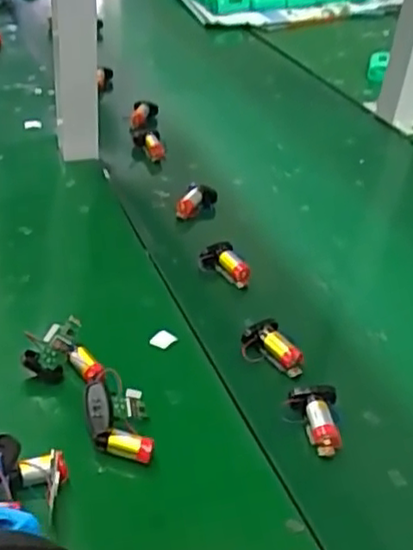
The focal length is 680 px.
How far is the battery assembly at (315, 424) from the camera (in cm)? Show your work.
Edges: (321, 385), (322, 458)
True span: about 5.1 cm
Span in the image = sqrt((322 - 321)^2 + (458 - 385)^2) = 73 px
Depth = focal length * true span / span in the image = 680 * 5.1 / 73 = 47.5 cm
